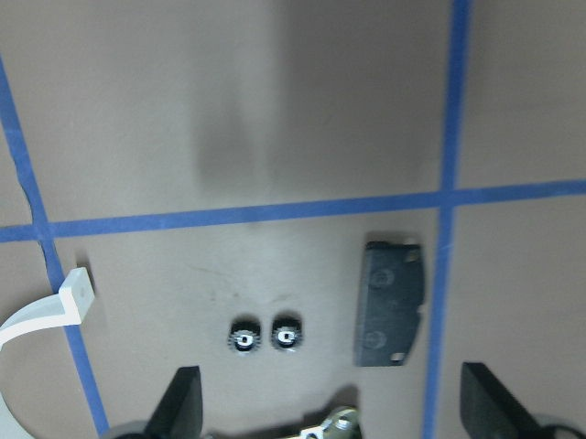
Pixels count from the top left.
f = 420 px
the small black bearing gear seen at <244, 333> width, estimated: 2.1 centimeters
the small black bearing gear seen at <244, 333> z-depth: 28.0 centimeters
